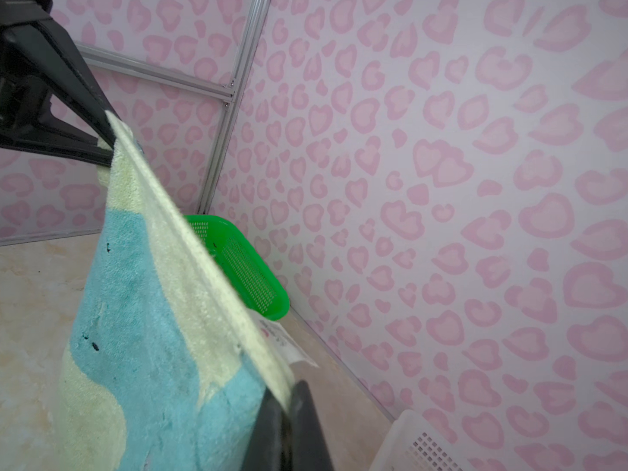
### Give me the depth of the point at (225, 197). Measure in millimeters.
966

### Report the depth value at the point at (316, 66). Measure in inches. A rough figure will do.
29

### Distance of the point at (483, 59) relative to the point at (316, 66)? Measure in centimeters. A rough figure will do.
36

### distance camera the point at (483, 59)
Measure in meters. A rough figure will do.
0.55

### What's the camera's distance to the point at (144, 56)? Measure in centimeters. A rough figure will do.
64

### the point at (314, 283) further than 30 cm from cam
Yes

